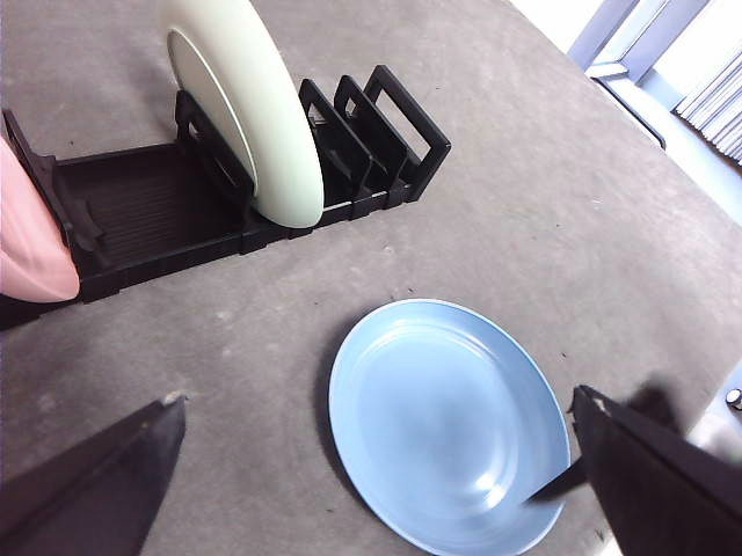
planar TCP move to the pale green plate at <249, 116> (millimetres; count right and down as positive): (-79, -51)
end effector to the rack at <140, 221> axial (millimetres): 295
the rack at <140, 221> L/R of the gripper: left
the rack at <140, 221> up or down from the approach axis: down
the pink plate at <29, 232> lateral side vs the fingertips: left
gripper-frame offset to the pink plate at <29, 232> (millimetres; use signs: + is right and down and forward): (-230, 22, 229)
